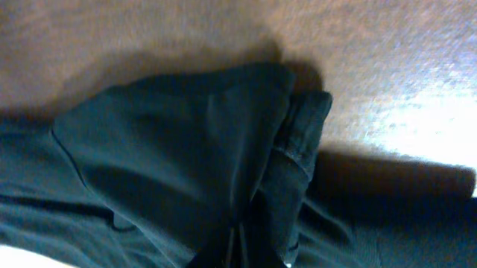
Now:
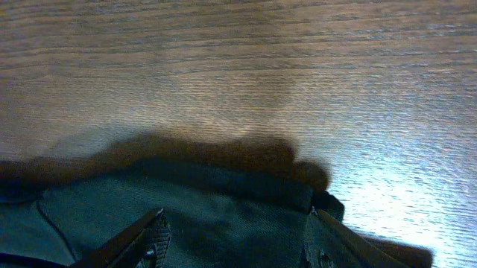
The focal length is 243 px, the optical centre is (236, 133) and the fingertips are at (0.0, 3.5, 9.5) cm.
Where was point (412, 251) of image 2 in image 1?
[446, 172]
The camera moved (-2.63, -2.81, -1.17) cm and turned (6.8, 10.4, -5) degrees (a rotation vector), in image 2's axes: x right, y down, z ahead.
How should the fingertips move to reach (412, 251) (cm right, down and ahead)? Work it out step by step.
In image 1: (446, 172)
Lens distortion: small
Corrected for the turn = (446, 172) rotated by (-6.8, -10.4, 5) degrees = (379, 210)
Parallax in y = 210 - 251 = -41 px
Pixels from centre = 210 - 133 = 77 px
Depth = (focal length * move down - pixels from centre * move ahead) / parallax = (243 * (-2.81) - 77 * (-1.17)) / (-41) = (-682.83 - (-90.09)) / (-41) = -592.74 / (-41) = 14.5 cm
Right of the camera ~ 10.7 cm
Down from the camera ~ 7.2 cm
Offset = (right, down, depth) - fingertips = (10.7, 7.2, 14.5) - (0.0, 3.5, 9.5) = (10.7, 3.7, 5.0) cm
Between the fingers? no
